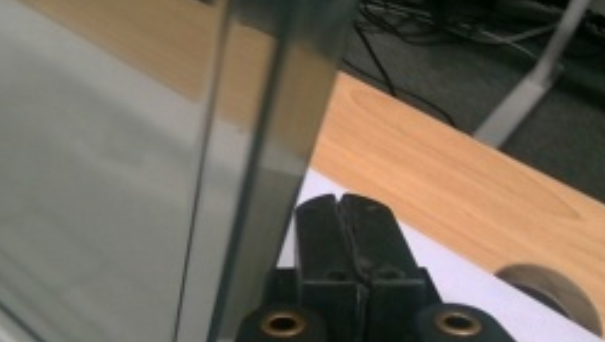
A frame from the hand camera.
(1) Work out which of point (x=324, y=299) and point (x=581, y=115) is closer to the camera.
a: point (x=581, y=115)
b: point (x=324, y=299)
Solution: b
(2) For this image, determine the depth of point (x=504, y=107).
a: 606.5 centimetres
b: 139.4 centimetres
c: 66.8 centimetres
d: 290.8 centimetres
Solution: b
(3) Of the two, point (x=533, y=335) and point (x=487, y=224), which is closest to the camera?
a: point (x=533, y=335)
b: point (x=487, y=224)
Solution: a
